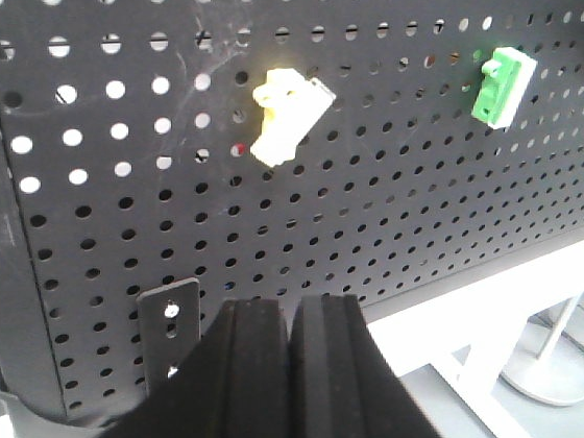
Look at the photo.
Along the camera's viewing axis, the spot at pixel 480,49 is 25.7 cm out.
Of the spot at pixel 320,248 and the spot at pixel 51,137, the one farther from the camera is the spot at pixel 320,248.
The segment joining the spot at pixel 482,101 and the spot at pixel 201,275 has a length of 17.1 cm.
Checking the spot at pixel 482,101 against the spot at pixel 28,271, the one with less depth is the spot at pixel 28,271.
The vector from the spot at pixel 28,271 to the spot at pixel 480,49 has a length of 23.0 cm.
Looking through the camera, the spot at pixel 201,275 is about 24.9 cm away.
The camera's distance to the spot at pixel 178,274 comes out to 24.2 cm.
